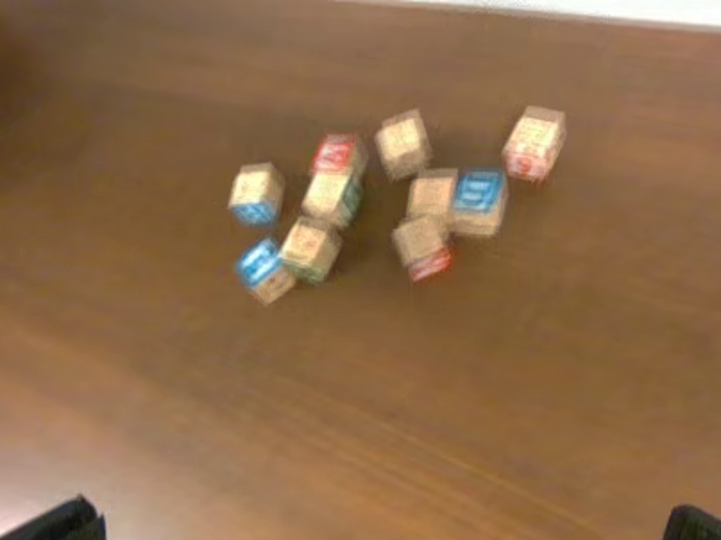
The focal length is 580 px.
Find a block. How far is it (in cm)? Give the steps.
Pixel: (263, 274)
Endpoints: (251, 249), (279, 295)
Span in the image = sqrt((279 - 251)**2 + (295 - 249)**2) = 54 px
True span ~ 4.2 cm
Depth = focal length * true span / span in the image = 580 * 4.2 / 54 = 45.1 cm
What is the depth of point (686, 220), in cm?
39.9
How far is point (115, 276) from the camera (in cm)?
53.0
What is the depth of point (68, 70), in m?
0.68
